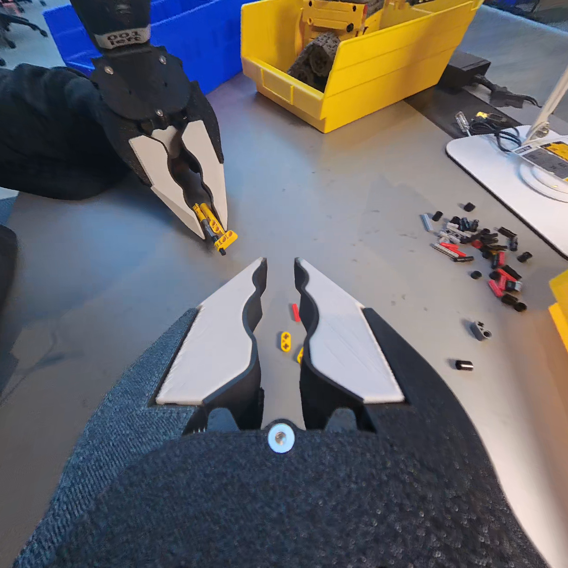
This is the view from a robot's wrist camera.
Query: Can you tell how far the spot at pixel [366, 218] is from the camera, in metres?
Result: 0.264 metres
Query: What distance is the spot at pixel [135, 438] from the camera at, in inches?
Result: 2.2 inches
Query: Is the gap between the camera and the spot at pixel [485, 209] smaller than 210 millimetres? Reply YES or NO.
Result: NO
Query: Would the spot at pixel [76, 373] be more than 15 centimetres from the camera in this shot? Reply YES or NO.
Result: YES
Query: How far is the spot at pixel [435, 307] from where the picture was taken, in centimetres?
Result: 20.7 centimetres
